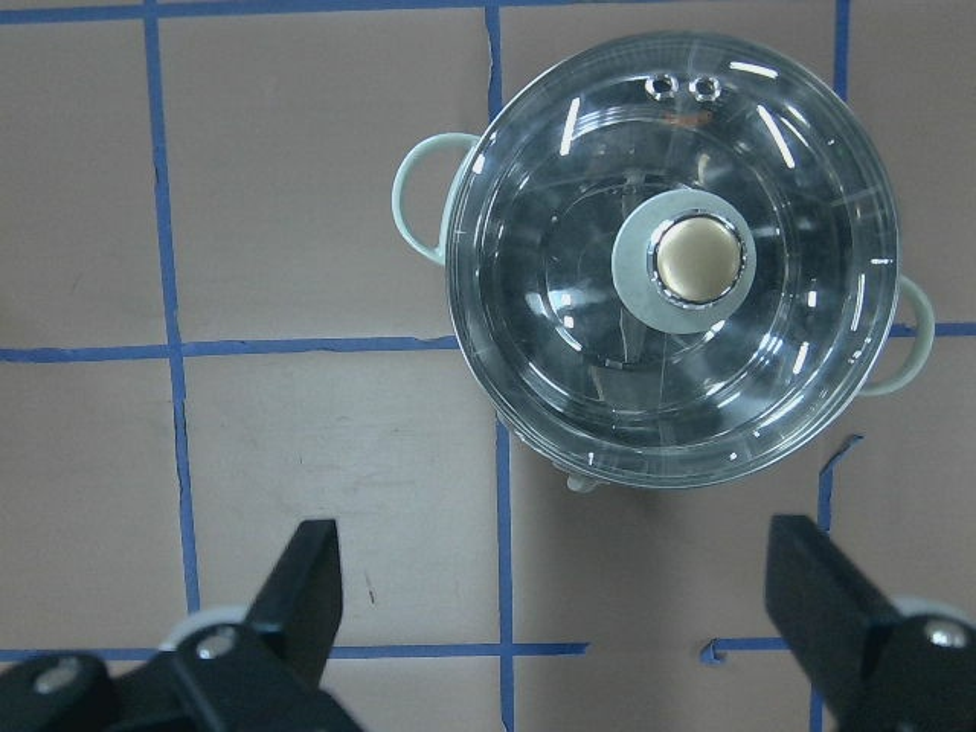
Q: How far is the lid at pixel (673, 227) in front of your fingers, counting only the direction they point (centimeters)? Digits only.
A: 17.7
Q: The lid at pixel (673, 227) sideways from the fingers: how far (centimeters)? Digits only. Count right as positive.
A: 6.2
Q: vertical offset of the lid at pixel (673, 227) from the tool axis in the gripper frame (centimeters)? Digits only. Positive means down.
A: -6.4
